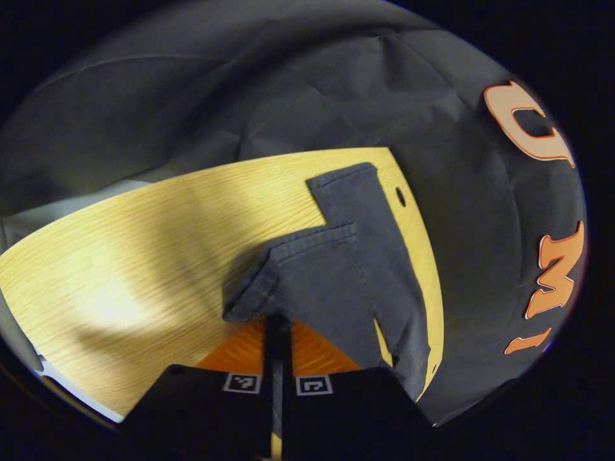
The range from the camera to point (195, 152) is 62.3 centimetres.
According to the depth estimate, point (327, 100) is 48.5 centimetres from the camera.
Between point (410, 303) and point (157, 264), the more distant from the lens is point (410, 303).
